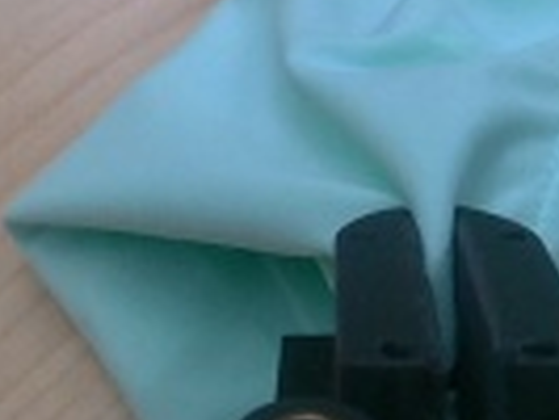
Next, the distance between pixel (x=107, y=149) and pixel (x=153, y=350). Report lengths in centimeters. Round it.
It's about 4 centimeters.
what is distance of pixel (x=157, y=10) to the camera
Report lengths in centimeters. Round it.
The depth is 21 centimeters.
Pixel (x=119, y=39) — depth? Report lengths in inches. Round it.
Depth: 8 inches.
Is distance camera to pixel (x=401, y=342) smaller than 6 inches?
yes
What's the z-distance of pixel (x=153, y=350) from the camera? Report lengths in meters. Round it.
Looks like 0.16 meters.
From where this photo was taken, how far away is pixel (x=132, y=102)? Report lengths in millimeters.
Estimated at 172 millimeters.
